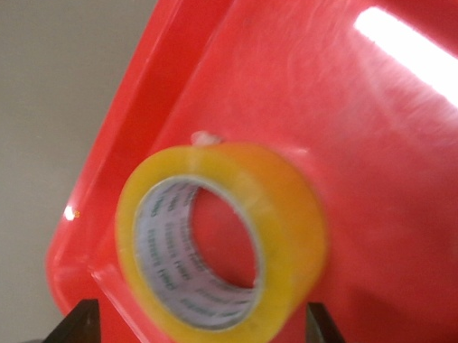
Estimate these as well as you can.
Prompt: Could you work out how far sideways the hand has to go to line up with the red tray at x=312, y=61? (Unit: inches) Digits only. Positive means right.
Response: 2.1

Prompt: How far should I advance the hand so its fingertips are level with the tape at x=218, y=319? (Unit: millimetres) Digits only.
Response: 20

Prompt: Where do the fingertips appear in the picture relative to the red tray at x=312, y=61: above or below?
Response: below

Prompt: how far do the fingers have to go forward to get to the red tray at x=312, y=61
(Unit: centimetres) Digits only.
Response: 2.8

